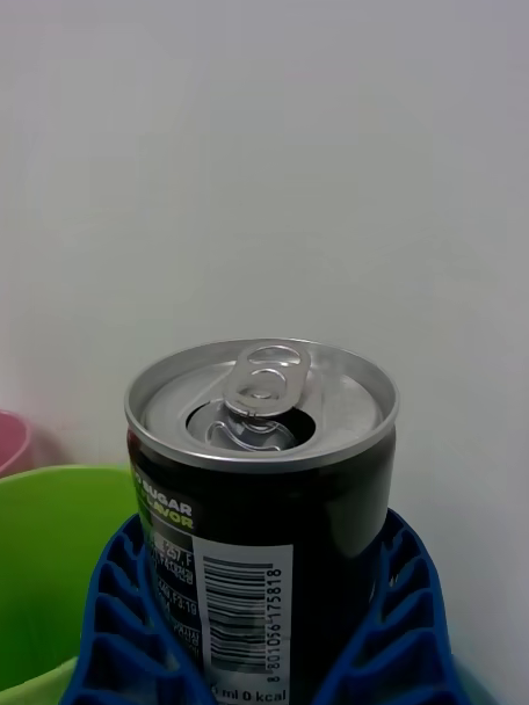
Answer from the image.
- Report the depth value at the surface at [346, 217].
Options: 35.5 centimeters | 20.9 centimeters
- 20.9 centimeters
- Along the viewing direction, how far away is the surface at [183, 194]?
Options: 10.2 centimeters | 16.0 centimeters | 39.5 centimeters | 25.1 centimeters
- 25.1 centimeters
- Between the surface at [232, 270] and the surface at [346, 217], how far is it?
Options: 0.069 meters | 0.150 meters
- 0.069 meters
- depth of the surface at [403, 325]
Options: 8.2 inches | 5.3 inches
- 8.2 inches
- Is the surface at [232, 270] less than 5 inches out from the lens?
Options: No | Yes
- No
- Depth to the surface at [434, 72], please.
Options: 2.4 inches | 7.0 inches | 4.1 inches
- 7.0 inches
